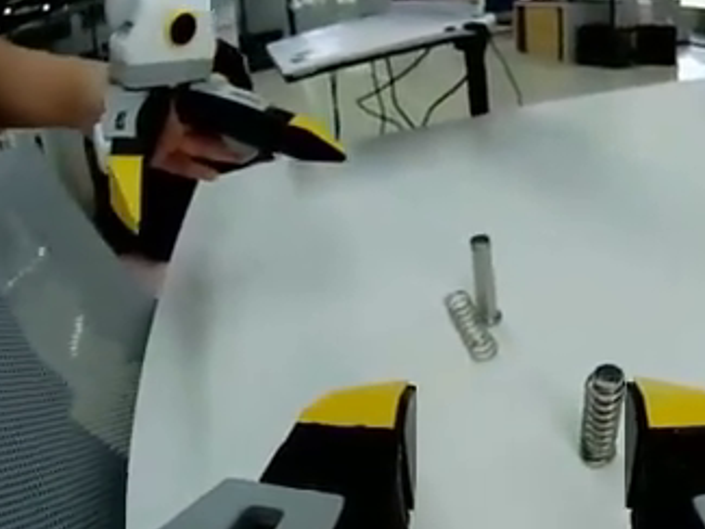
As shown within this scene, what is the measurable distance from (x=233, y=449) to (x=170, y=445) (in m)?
0.04

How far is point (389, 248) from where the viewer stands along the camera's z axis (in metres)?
0.38

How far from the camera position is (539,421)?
0.666 ft

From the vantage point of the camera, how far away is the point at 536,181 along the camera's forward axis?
424 millimetres

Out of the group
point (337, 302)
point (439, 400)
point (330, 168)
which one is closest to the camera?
point (439, 400)

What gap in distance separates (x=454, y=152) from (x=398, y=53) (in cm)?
14.1

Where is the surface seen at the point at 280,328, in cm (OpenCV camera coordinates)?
(-5.1, 4.4, 31.6)

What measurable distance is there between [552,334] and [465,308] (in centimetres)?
5.6

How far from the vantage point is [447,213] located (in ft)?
1.34

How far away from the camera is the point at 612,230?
31.9 cm

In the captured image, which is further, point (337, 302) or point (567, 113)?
point (567, 113)

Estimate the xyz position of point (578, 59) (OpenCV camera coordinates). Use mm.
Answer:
(2376, -2230, 4194)

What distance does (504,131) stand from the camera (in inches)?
22.68

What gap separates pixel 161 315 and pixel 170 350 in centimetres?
5.0

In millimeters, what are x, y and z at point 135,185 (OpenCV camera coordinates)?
(-132, -39, 250)

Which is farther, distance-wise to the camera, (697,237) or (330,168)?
(330,168)

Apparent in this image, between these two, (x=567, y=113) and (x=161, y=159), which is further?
(x=567, y=113)

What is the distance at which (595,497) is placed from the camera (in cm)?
15.9

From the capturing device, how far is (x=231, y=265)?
1.325 feet

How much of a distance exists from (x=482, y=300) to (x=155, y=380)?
22.6 centimetres

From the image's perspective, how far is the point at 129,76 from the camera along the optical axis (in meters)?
0.26

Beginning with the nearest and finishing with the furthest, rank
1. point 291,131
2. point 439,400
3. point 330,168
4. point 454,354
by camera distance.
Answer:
point 439,400 < point 454,354 < point 291,131 < point 330,168

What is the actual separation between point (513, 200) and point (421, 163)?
0.500 feet
